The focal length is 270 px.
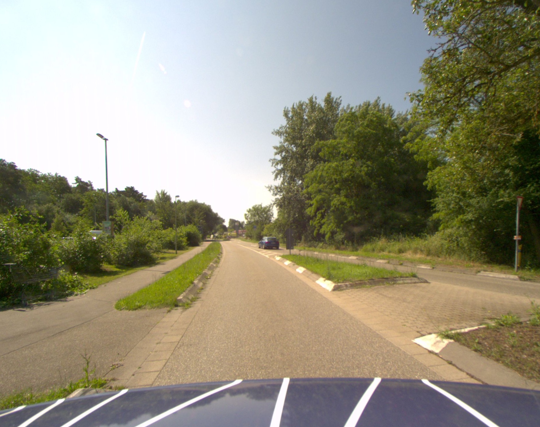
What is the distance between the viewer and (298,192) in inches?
1475

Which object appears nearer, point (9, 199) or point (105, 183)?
point (105, 183)

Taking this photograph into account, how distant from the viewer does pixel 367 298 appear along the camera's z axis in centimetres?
659

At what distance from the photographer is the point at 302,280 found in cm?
968

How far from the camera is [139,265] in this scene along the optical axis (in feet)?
58.1

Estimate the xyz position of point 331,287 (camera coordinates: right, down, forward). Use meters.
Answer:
(1.84, 2.18, 7.70)

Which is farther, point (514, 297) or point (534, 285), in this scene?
point (534, 285)

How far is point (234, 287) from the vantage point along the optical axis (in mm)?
8880

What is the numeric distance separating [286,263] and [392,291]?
7.63 meters

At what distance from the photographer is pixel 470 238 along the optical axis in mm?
13996

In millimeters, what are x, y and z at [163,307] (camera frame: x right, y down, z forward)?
(-2445, 2205, 6248)

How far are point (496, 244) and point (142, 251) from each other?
828 inches

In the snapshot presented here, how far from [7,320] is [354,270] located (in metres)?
9.97

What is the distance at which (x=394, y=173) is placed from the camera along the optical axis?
25157mm

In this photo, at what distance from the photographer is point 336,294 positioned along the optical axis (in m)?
7.06

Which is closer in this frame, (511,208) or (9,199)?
(511,208)

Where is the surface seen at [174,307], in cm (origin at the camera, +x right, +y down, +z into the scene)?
(-221, 219, 624)

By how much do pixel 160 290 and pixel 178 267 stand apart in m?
8.17

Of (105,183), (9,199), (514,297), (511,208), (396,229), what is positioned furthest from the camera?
(9,199)

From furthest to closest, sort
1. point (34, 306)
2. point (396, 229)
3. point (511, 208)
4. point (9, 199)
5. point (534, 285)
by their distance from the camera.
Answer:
point (9, 199)
point (396, 229)
point (511, 208)
point (534, 285)
point (34, 306)

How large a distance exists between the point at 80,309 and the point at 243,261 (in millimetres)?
10928

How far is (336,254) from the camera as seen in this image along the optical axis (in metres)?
21.0

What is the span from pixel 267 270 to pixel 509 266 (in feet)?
38.1
